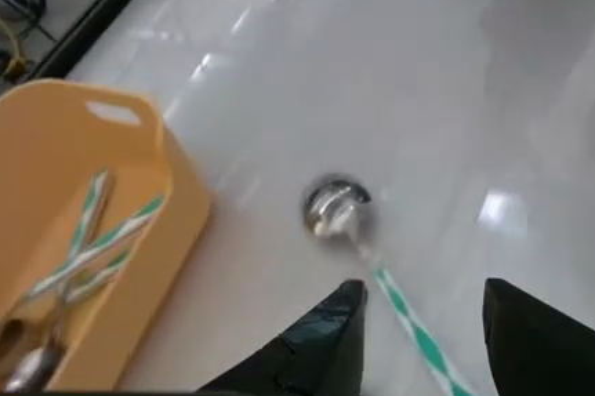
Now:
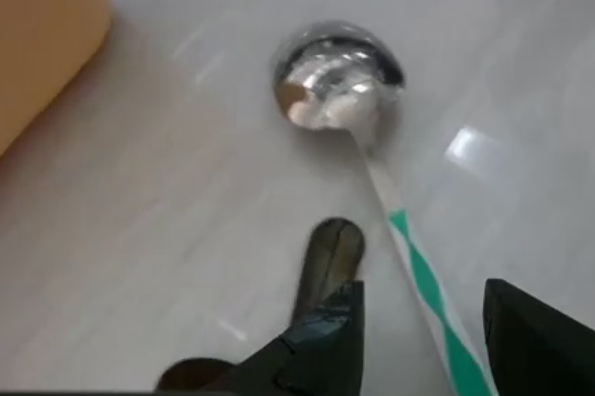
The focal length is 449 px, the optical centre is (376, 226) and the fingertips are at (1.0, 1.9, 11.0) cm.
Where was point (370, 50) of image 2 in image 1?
[352, 186]
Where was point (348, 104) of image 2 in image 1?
[344, 218]
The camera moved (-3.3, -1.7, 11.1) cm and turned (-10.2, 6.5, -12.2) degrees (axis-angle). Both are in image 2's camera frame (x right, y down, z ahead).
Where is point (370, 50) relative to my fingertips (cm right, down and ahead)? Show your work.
Same point in image 1: (352, 186)
Lens distortion: small
Without the rotation = (352, 186) rotated by (10.2, -6.5, 12.2) degrees = (317, 93)
Parallax in x = 317 - 370 = -53 px
Pixels from centre = 317 - 376 = -59 px
Depth = (focal length × move right - pixels from centre × move ahead) / parallax = (449 × (-3.3) - (-59) × 11.1) / (-53) = (-1481.7 - (-654.9)) / (-53) = -826.8 / (-53) = 15.6 cm
Right of the camera = (x - centre x) × depth / focal length = (370 - 376) × 15.6 / 449 = -0.2 cm
Down from the camera = (y - centre y) × depth / focal length = (50 - 226) × 15.6 / 449 = -6.1 cm
Offset = (right, down, depth) - fingertips = (-0.2, -6.1, 15.6) - (1.0, 1.9, 11.0) = (-1.2, -8.0, 4.6) cm
Between the fingers? no
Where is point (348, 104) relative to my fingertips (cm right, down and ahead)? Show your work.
Same point in image 1: (344, 218)
Lens distortion: small
Without the rotation = (344, 218) rotated by (10.2, -6.5, 12.2) degrees = (302, 124)
Parallax in x = 302 - 348 = -46 px
Pixels from centre = 302 - 376 = -74 px
Depth = (focal length × move right - pixels from centre × move ahead) / parallax = (449 × (-3.3) - (-74) × 11.1) / (-46) = (-1481.7 - (-821.4)) / (-46) = -660.3 / (-46) = 14.4 cm
Right of the camera = (x - centre x) × depth / focal length = (348 - 376) × 14.4 / 449 = -0.9 cm
Down from the camera = (y - centre y) × depth / focal length = (104 - 226) × 14.4 / 449 = -3.9 cm
Offset = (right, down, depth) - fingertips = (-0.9, -3.9, 14.4) - (1.0, 1.9, 11.0) = (-1.9, -5.8, 3.4) cm
Between the fingers? no
